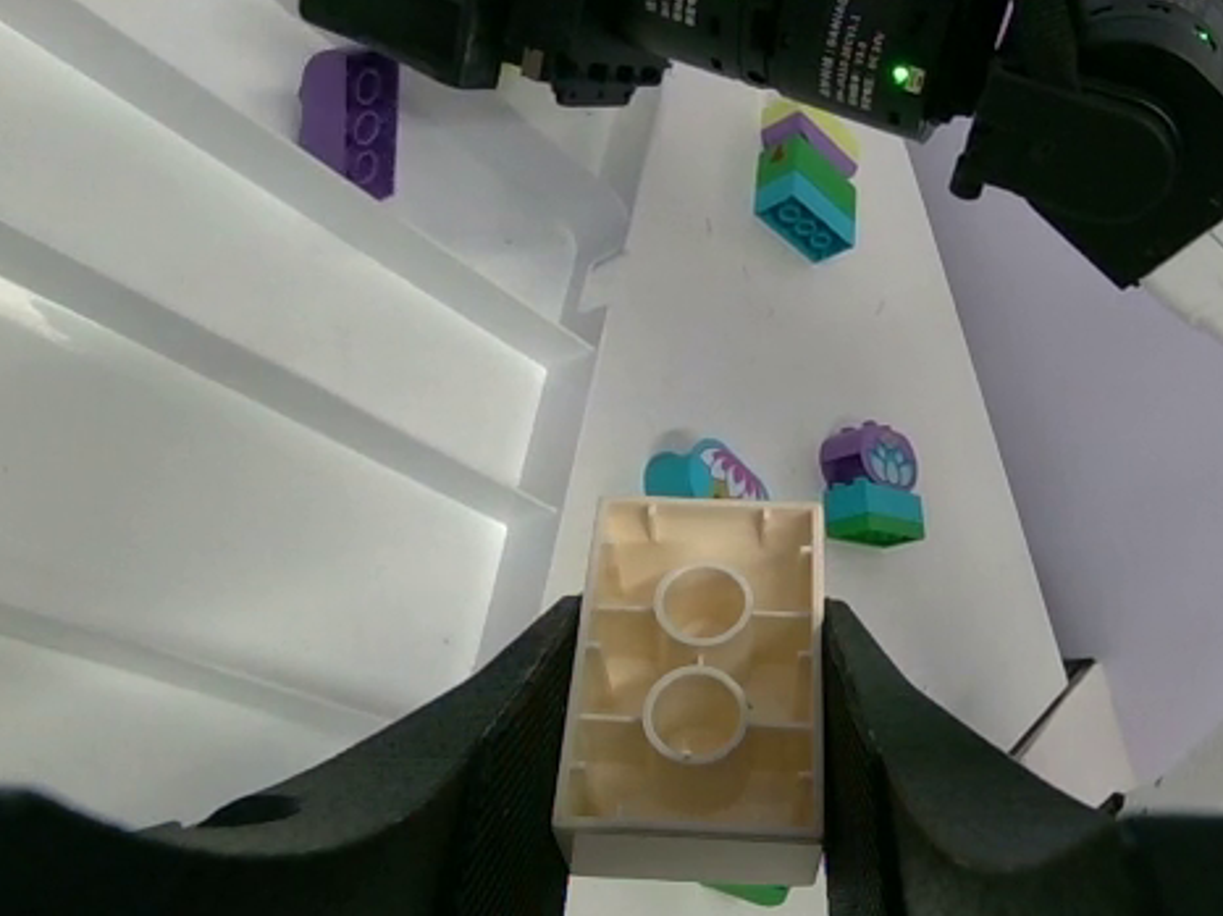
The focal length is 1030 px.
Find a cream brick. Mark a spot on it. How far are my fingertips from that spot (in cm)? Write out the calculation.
Where the fingertips would meet: pixel (701, 614), depth ≈ 14.9 cm
Cream brick: pixel (688, 725), depth ≈ 12.6 cm
Ahead = object depth - fingertip depth = 12.6 - 14.9 = -2.3 cm
Right of the fingertips ≈ -0.1 cm
Down from the fingertips ≈ 1.1 cm
Straight-line distance = √(ahead² + right² + down²) = √((-2.3)² + (-0.1)² + 1.1²) = 2.6 cm
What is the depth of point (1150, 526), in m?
0.822
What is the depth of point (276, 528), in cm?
36.2
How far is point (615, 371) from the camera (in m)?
0.516
